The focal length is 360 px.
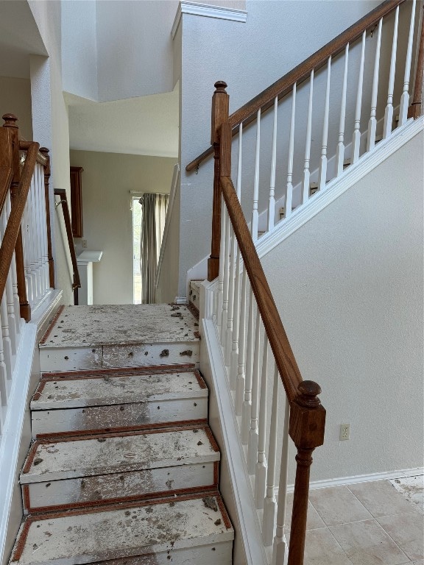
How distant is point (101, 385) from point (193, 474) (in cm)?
60

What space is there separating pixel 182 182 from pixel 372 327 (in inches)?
65.7

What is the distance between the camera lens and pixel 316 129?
298cm

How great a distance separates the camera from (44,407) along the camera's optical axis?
5.26 ft

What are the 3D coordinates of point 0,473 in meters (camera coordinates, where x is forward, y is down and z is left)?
(1.30, 0.68, 0.76)

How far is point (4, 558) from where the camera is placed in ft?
3.99

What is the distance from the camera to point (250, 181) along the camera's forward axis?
284 cm

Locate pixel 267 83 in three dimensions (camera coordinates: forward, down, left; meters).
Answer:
(2.80, -1.53, -0.43)

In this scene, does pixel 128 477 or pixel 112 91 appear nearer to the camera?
pixel 128 477

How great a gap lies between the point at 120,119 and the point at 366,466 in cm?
403

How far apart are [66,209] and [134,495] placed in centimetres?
254

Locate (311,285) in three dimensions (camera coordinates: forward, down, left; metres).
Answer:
(2.21, 0.02, -0.60)

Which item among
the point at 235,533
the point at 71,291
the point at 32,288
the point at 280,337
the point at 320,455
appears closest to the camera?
the point at 280,337

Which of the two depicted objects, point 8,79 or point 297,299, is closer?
point 297,299

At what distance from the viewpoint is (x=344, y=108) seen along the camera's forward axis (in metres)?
2.05

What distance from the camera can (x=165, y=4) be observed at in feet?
9.71

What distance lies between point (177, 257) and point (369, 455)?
195 centimetres

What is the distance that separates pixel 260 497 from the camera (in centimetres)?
136

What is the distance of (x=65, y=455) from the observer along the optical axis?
1.53 meters

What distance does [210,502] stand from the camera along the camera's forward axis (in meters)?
1.54

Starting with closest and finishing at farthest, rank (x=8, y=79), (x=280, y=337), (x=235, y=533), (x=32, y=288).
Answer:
1. (x=280, y=337)
2. (x=235, y=533)
3. (x=32, y=288)
4. (x=8, y=79)

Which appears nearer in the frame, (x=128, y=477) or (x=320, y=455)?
(x=128, y=477)

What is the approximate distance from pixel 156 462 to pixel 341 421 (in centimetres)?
140
